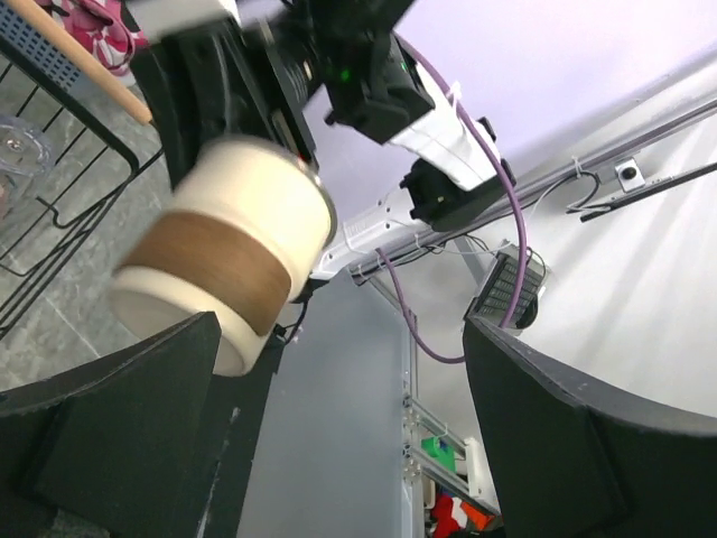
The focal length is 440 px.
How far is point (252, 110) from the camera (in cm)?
22.5
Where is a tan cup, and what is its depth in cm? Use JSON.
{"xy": [232, 251], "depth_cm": 16.5}
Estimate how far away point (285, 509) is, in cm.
63.0
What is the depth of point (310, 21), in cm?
27.0
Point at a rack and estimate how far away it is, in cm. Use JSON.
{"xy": [63, 221], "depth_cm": 54.1}
